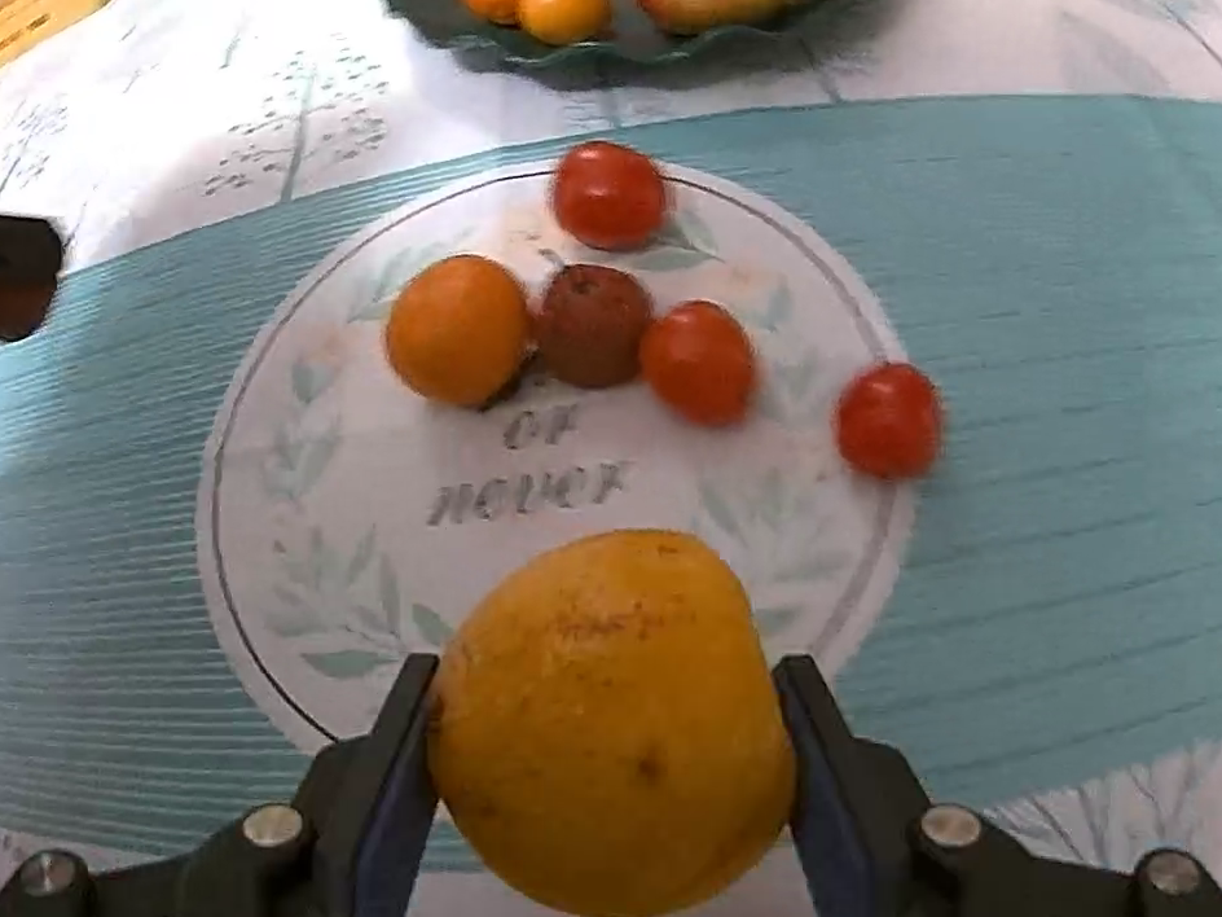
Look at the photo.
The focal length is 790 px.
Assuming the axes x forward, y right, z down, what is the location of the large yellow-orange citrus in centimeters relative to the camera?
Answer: (9.0, 0.1, 3.0)
